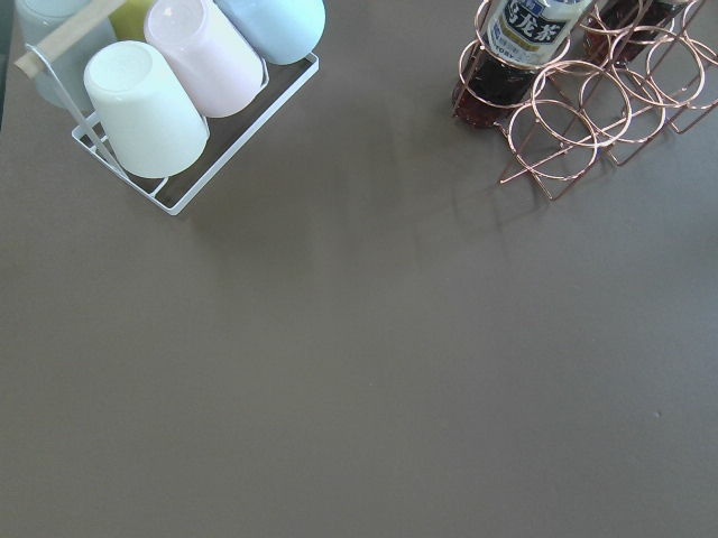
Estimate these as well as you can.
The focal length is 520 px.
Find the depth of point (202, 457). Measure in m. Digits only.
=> 0.444
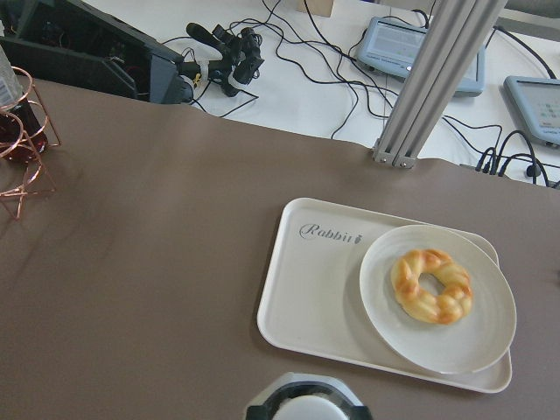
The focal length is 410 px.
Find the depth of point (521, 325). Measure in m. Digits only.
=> 0.523
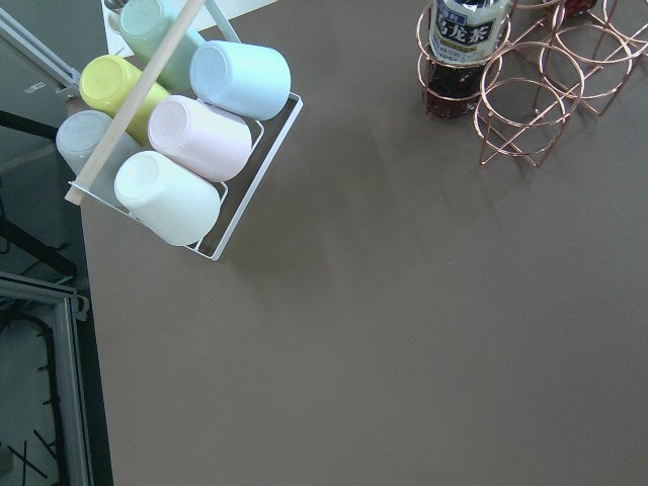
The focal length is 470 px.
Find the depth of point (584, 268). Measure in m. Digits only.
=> 0.482
